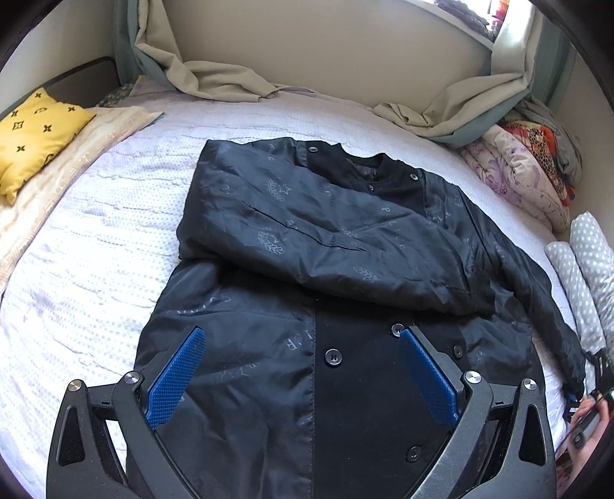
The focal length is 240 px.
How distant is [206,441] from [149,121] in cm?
65.9

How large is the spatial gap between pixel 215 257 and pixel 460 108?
0.940 meters

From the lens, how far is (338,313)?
212 millimetres

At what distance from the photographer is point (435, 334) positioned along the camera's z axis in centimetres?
20.9

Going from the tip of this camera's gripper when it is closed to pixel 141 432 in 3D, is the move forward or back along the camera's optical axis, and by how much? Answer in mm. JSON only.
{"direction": "back", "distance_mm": 88}

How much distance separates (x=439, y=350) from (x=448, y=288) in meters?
0.071

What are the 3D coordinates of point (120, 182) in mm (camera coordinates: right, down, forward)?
(-315, -139, 310)

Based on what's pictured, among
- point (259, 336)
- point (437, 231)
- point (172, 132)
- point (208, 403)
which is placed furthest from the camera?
point (172, 132)

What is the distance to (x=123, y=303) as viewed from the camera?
0.191 m

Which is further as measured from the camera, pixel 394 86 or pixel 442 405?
pixel 394 86

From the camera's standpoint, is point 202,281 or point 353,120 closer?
point 202,281

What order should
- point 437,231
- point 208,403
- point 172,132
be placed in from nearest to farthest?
point 208,403 < point 437,231 < point 172,132

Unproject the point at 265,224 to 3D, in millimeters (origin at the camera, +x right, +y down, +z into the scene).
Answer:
(-33, -35, 226)

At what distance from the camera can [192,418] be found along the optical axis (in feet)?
0.399

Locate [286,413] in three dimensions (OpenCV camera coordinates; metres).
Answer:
(-0.009, 0.108, 0.143)

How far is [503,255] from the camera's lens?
260 mm

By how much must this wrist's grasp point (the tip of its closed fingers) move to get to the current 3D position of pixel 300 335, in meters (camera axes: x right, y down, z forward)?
(0.001, 0.026, 0.057)

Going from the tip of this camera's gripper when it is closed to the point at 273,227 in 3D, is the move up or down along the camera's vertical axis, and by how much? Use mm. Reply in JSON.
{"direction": "up", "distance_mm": 68}

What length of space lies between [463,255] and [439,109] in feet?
2.604

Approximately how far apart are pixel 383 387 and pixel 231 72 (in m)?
0.869

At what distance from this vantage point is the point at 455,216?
0.327 meters

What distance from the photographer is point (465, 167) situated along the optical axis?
1.931ft

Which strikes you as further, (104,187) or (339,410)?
(104,187)

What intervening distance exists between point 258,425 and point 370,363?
10.5 cm

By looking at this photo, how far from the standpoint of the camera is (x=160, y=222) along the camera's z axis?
0.274 metres

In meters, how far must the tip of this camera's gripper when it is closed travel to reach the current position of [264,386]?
0.063

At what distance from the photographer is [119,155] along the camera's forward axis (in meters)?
0.351
